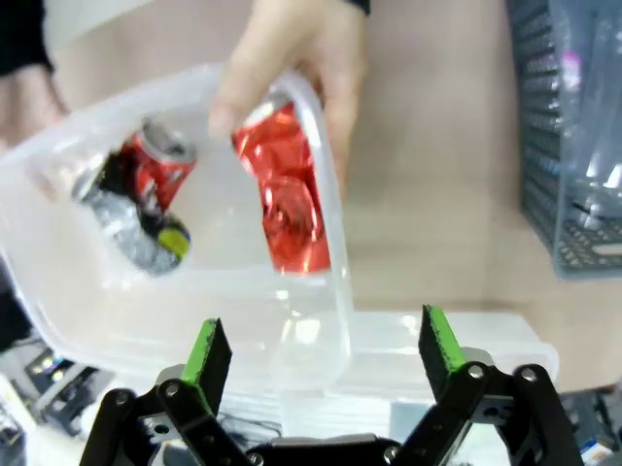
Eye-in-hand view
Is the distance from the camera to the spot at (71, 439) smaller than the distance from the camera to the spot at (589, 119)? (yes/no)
no
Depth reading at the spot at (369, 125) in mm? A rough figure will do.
Estimated at 358mm.
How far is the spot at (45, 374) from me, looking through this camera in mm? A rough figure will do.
1574mm, roughly.
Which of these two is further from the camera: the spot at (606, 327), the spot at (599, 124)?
The spot at (606, 327) is more distant.
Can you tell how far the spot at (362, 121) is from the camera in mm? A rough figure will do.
Roughly 358mm from the viewpoint.
